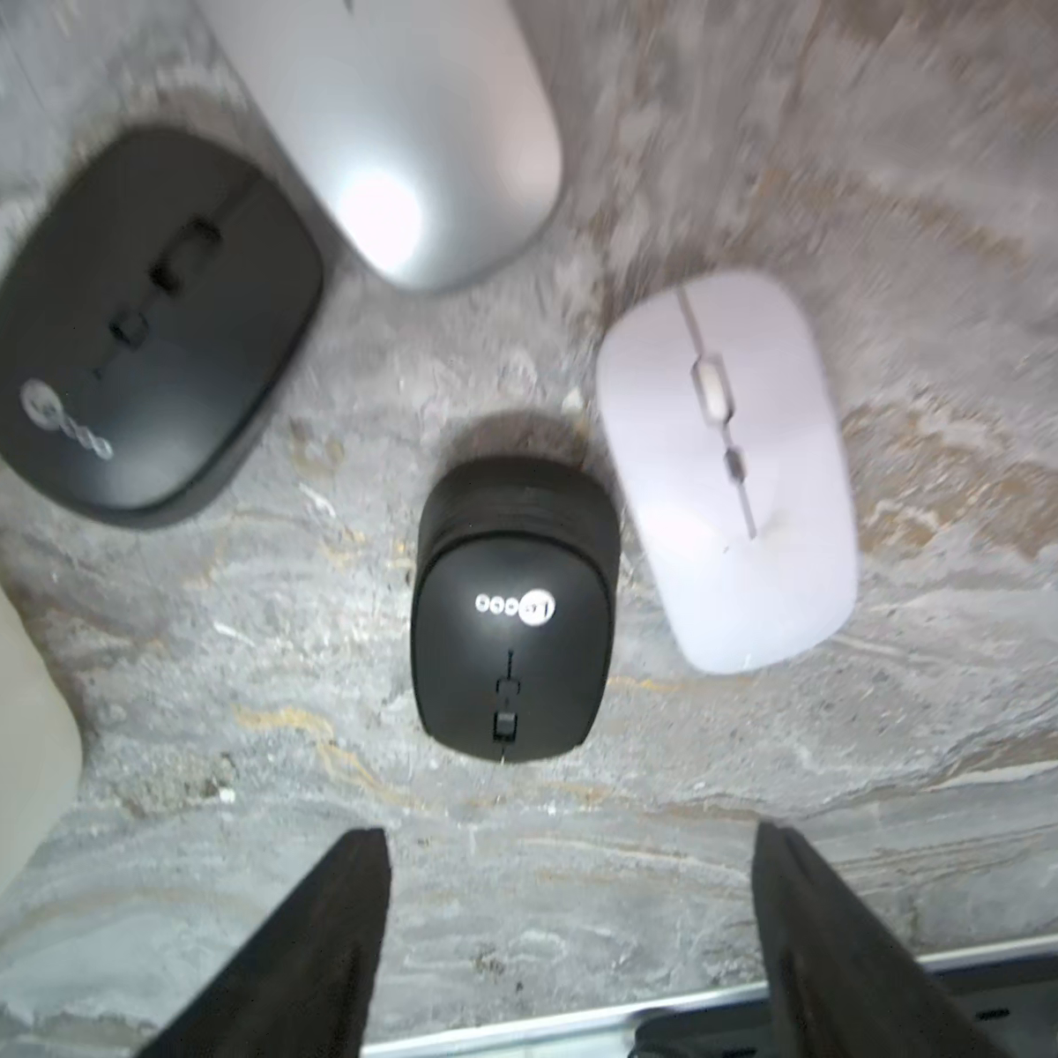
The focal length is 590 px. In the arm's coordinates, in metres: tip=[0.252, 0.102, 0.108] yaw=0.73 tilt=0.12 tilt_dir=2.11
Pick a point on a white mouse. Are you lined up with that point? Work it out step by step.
White mouse: pixel (728, 475)
Where the gripper would land: (574, 623)
Error right in the image ≈ 0.040 m
Error up in the image ≈ 0.038 m
Image right, in the arm's axes = (cos(yaw), sin(yaw)) = (cos(0.73), sin(0.73)) = (0.745, 0.667)
Image up, in the arm's axes = (-sin(yaw), cos(yaw)) = (-0.667, 0.745)
Move = error right × image right + error up × image up = 0.040 × (0.745, 0.667) + 0.038 × (-0.667, 0.745) = (0.004, 0.055) m
New position = tip + move = (0.252, 0.102) + (0.004, 0.055) = (0.256, 0.157) m
Length of the move = √(0.004² + 0.055²) = 0.055 m
Lined up (within 0.02 m)? 0.055 ≥ 0.02, so no
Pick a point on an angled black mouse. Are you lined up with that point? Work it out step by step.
Angled black mouse: pixel (144, 331)
Where the gripper would land: (574, 623)
Error right in the image ≈ -0.098 m
Error up in the image ≈ 0.072 m
Image right, in the arm's axes = (cos(yaw), sin(yaw)) = (cos(0.73), sin(0.73)) = (0.745, 0.667)
Image up, in the arm's axes = (-sin(yaw), cos(yaw)) = (-0.667, 0.745)
Move = error right × image right + error up × image up = -0.098 × (0.745, 0.667) + 0.072 × (-0.667, 0.745) = (-0.121, -0.012) m
New position = tip + move = (0.252, 0.102) + (-0.121, -0.012) = (0.131, 0.090) m
Length of the move = √((-0.121)² + (-0.012)²) = 0.122 m
Lined up (within 0.02 m)? 0.122 ≥ 0.02, so no
